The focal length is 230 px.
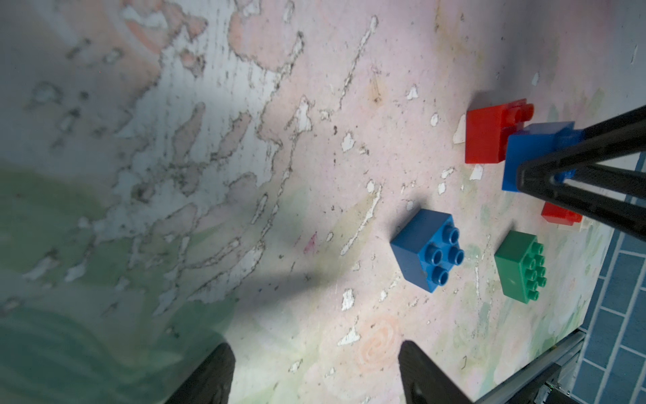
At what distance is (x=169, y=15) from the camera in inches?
2.59

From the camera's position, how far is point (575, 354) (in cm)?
49.8

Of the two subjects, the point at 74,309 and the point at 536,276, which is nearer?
the point at 74,309

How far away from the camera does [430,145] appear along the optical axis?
0.133 meters

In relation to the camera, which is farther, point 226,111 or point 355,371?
point 355,371

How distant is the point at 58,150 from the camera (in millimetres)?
60

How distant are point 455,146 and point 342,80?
0.302 feet

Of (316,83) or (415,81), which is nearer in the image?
(316,83)

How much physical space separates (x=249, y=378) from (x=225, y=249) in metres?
0.059

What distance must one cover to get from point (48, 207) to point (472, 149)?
19.7 centimetres

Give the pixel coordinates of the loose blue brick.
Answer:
(425, 250)

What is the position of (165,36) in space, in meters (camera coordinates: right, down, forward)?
(-0.044, -0.049, 0.066)

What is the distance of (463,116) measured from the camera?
0.142 metres

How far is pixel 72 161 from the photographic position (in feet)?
0.202

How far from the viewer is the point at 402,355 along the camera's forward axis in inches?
3.47

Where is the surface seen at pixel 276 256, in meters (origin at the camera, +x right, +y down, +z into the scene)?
(-0.017, 0.016, 0.097)

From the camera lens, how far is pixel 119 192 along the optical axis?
0.223 ft

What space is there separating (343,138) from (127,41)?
0.077 m
